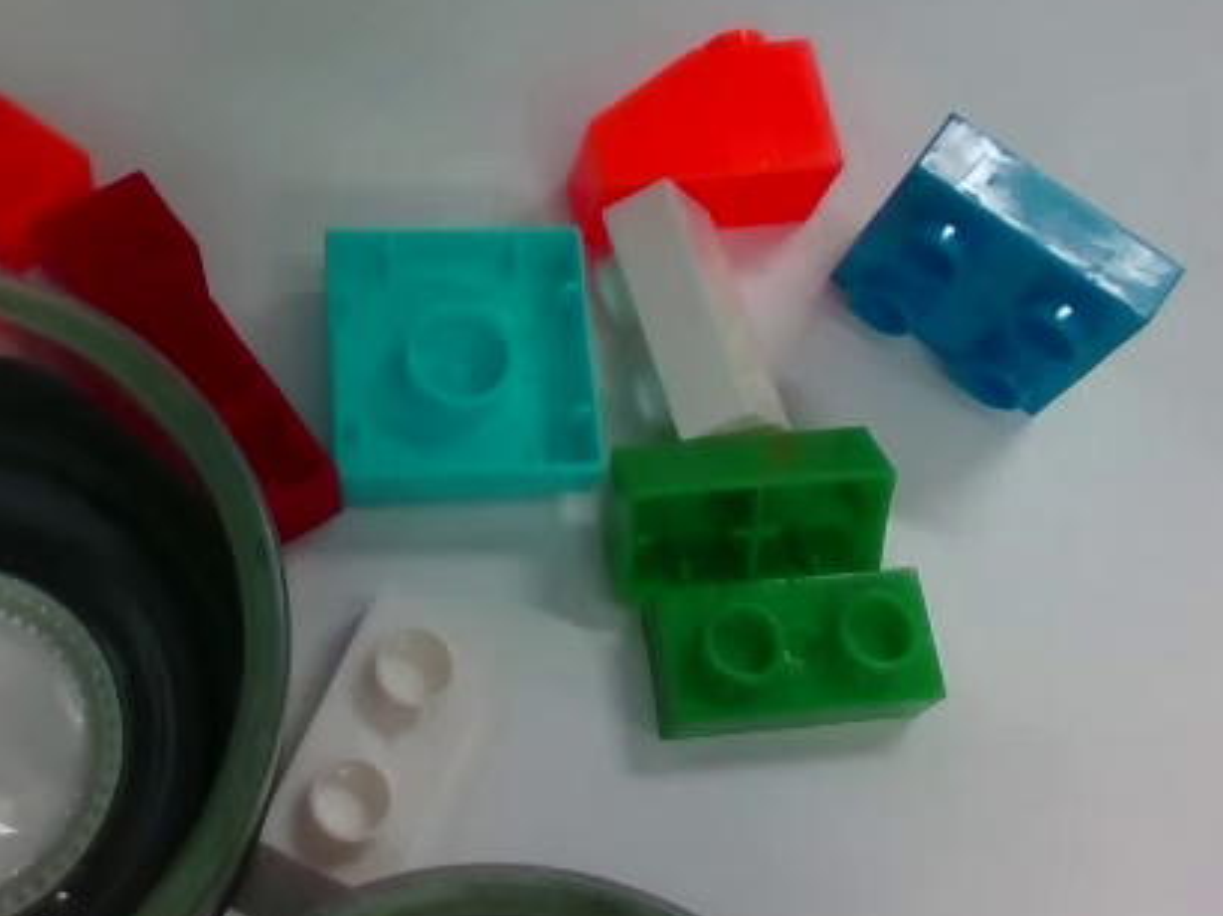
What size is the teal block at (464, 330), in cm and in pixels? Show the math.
True span ~ 3.3 cm
Edge pixels: (460, 231), (471, 496)
Apparent span = sqrt((471 - 460)**2 + (496 - 231)**2) = 265 px
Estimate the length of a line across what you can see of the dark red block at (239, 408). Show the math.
True span ~ 4.9 cm
Edge pixels: (79, 202), (327, 520)
Apparent span = sqrt((327 - 79)**2 + (520 - 202)**2) = 403 px
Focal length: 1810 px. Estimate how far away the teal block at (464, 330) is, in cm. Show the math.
Depth = focal length * true span / apparent span = 1810 * 3.3 / 265 = 22.5 cm
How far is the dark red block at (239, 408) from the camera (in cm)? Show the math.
Depth = focal length * true span / apparent span = 1810 * 4.9 / 403 = 22.0 cm
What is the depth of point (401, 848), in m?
0.194
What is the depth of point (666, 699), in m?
0.205
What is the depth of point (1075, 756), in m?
0.213
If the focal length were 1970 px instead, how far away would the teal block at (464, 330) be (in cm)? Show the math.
Depth = focal length * true span / apparent span = 1970 * 3.3 / 265 = 24.5 cm
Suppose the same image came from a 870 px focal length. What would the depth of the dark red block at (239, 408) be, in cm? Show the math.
Depth = focal length * true span / apparent span = 870 * 4.9 / 403 = 10.6 cm
